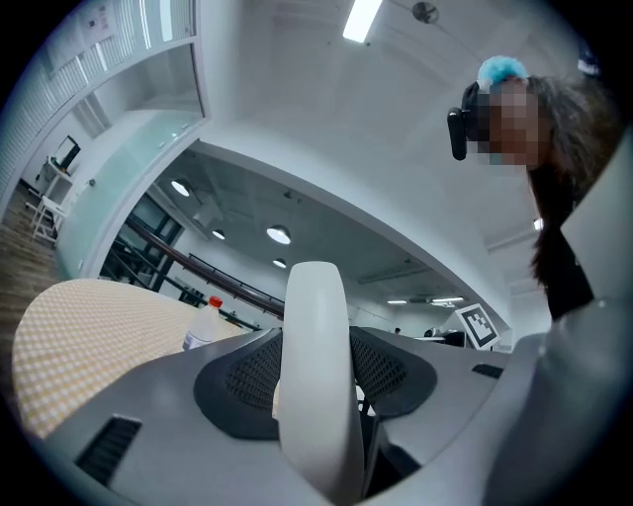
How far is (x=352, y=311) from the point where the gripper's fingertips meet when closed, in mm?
7242

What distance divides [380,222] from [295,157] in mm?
1201

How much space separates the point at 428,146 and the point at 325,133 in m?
1.445

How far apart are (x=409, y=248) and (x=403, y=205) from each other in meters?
0.563

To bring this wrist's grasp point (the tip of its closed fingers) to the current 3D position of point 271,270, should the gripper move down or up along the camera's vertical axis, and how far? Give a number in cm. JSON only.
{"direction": "down", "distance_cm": 65.3}

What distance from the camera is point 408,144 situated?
5.174ft

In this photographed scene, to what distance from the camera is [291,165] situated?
4.750ft

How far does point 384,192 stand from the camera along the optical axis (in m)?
1.676

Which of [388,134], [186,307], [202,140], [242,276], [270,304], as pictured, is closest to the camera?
[186,307]

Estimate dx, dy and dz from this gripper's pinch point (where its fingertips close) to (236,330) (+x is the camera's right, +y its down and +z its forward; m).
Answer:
(-0.478, 0.401, 0.667)

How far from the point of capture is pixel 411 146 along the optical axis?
5.189 ft

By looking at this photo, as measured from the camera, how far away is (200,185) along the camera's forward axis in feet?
11.832

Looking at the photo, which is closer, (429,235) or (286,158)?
(286,158)

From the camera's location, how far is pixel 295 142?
158.7cm

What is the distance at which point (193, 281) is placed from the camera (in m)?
5.584

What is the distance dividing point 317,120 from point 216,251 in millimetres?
6510

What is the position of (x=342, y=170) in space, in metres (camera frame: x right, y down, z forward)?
(0.319, -0.999, 1.612)

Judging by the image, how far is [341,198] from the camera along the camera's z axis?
1462 mm

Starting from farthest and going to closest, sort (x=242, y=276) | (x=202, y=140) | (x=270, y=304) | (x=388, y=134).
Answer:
(x=242, y=276)
(x=388, y=134)
(x=202, y=140)
(x=270, y=304)

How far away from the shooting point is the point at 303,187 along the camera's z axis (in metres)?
1.508

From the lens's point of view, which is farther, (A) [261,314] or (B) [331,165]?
(A) [261,314]

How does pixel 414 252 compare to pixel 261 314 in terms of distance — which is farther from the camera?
pixel 261 314

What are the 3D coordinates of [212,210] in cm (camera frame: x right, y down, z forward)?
(-333.2, -144.9, 415.1)

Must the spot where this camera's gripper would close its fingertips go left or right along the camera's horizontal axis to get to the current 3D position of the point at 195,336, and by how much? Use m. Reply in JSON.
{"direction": "left", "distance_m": 0.280}

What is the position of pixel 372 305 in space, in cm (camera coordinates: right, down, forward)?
(279.4, 252.4, 689.1)

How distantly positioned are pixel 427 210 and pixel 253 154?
235.9cm

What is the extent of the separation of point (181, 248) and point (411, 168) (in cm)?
837.9
